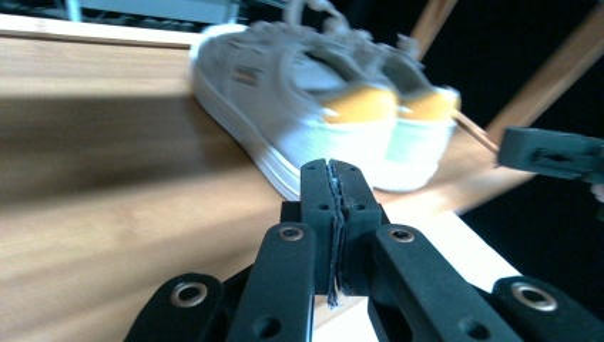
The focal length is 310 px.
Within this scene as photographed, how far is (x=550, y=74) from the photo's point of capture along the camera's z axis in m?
0.26

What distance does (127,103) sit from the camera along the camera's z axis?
0.18 meters

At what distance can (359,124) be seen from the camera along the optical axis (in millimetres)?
144

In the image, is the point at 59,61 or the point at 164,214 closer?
the point at 164,214

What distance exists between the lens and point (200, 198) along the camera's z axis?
0.491ft

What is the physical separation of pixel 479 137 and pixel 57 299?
0.35 m

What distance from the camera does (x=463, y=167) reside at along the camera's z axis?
26.4 centimetres

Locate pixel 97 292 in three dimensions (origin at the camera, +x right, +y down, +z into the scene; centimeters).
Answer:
(-7.1, 4.2, 10.7)

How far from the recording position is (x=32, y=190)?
125 millimetres

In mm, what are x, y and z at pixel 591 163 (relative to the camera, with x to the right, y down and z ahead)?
(161, -5, 171)

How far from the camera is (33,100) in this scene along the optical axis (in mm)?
158

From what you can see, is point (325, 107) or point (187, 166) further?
point (187, 166)

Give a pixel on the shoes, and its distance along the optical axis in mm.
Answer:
(321, 100), 140 mm

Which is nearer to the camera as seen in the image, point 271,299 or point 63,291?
point 271,299

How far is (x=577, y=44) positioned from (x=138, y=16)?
5.737ft

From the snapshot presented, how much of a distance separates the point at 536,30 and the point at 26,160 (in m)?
0.45

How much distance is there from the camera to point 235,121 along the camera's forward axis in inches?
7.03

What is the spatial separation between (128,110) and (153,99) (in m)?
0.02
